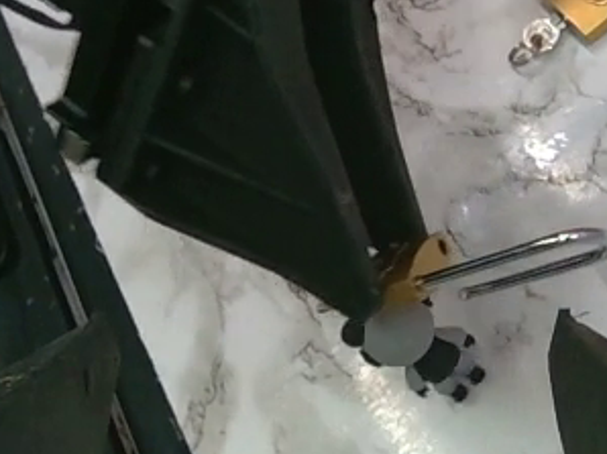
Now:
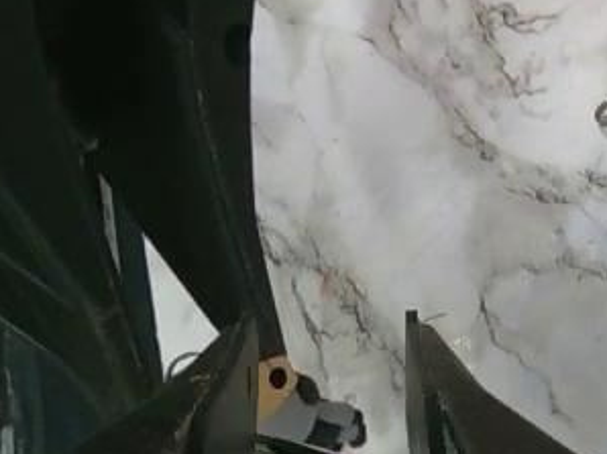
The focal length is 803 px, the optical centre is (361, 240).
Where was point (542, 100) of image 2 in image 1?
[460, 59]
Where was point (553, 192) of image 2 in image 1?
[486, 127]
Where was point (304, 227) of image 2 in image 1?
hidden
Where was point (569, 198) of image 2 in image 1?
[501, 129]
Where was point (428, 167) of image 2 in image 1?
hidden
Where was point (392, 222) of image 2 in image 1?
hidden
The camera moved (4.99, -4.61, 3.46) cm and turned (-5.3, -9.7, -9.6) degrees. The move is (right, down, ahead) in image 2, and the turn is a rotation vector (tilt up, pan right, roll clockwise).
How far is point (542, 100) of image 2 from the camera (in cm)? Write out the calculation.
Same point in image 1: (460, 59)
Lens distortion: small
Corrected for the turn = (460, 59) rotated by (5.3, 9.7, 9.6) degrees = (644, 3)
Shift in x = 644 - 542 = 102 px
Pixels from centre = 644 - 361 = 283 px
Depth = (focal length * move right - pixels from centre * move ahead) / shift = (803 * 4.99 - 283 * 3.46) / 102 = (4006.97 - 979.18) / 102 = 3027.79 / 102 = 29.7 cm
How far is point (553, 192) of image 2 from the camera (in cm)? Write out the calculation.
Same point in image 1: (486, 127)
Lens distortion: small
Corrected for the turn = (486, 127) rotated by (5.3, 9.7, 9.6) degrees = (658, 79)
Shift in y = 79 - 192 = -113 px
Pixels from centre = 79 - 240 = -161 px
Depth = (focal length * move down - pixels from centre * move ahead) / shift = (803 * (-4.61) - (-161) * 3.46) / (-113) = (-3701.83 - (-557.06)) / (-113) = -3144.77 / (-113) = 27.8 cm
